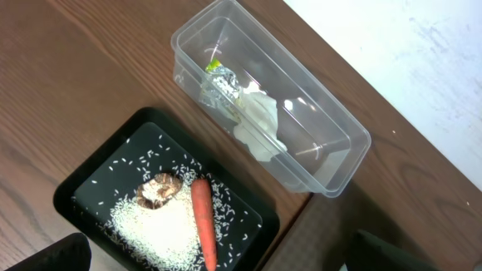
jaw tips to the orange carrot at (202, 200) forward along the tool axis	24.6 centimeters
the black tray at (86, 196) fingertip range	33.2 centimeters
the orange carrot side relative to gripper (left/right)	left
